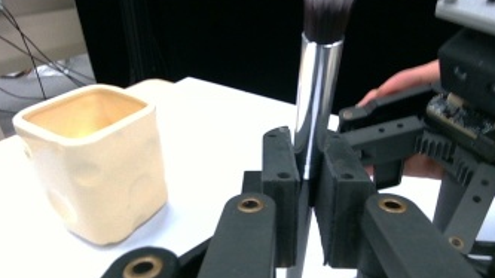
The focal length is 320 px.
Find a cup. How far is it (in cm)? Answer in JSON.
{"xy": [85, 165], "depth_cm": 22.5}
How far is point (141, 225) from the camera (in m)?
0.299
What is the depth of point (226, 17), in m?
1.078
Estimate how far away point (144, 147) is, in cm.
26.4
